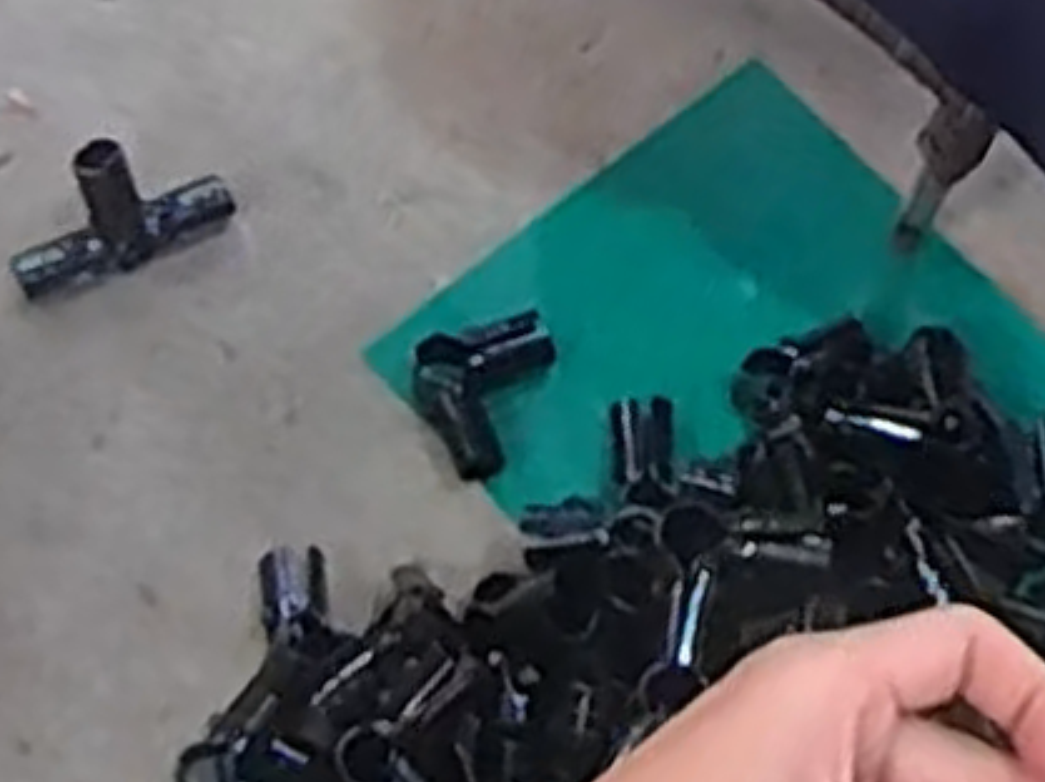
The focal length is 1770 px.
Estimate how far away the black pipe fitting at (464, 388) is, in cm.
99.7
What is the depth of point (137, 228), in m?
0.983
